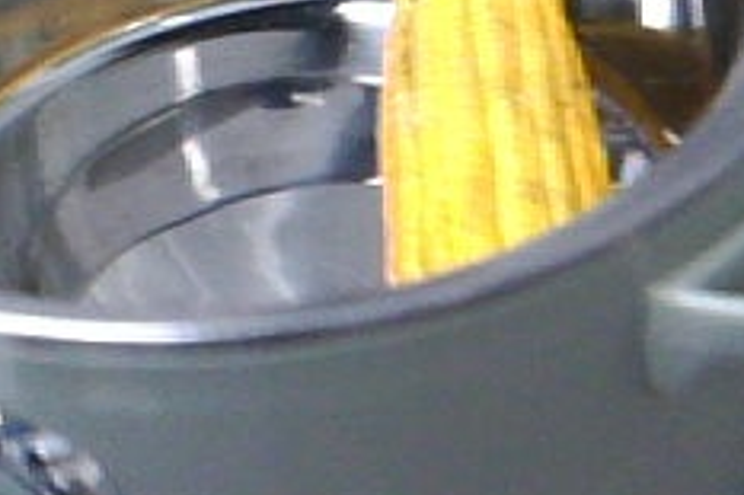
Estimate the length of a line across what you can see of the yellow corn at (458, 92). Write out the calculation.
Real size: about 4.7 cm
Edge pixels: (381, 96), (592, 87)
Size in the image = sqrt((592 - 381)^2 + (96 - 87)^2) = 211 px
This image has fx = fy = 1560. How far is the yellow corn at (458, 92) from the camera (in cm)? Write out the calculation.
Distance = focal length * real size / size in the image = 1560 * 4.7 / 211 = 34.7 cm
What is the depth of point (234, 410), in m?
0.244
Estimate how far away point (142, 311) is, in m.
0.243
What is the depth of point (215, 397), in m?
0.242
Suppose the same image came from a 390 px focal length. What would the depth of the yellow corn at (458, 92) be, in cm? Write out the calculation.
Distance = focal length * real size / size in the image = 390 * 4.7 / 211 = 8.7 cm
